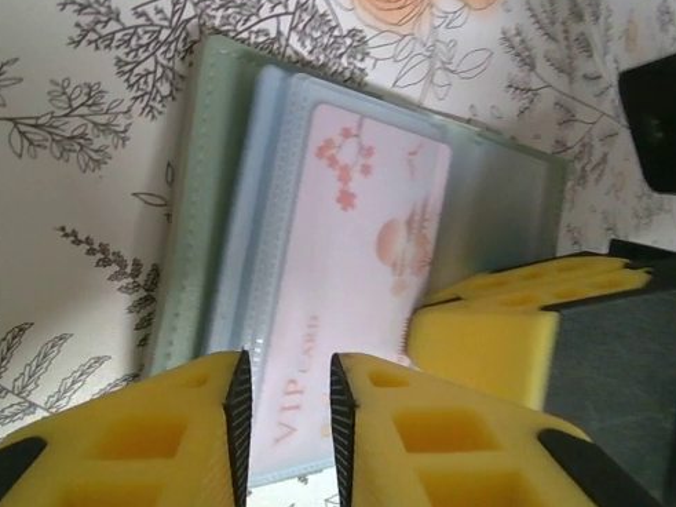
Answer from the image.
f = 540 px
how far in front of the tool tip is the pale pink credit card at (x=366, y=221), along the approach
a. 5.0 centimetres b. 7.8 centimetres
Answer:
a
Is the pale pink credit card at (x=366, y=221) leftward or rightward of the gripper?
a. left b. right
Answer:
b
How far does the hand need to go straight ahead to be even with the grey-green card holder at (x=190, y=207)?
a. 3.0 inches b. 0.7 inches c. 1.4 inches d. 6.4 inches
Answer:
c
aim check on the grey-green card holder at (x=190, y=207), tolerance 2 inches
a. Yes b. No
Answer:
a
